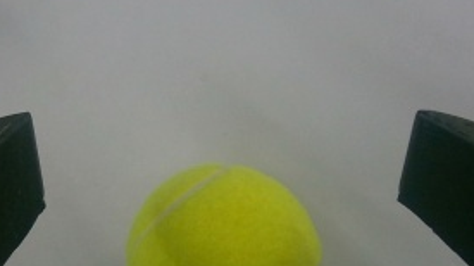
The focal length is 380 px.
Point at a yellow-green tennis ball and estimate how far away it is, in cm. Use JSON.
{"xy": [223, 249], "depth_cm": 10.1}
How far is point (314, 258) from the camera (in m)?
0.113
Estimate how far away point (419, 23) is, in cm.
18.5
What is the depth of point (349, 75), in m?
0.182
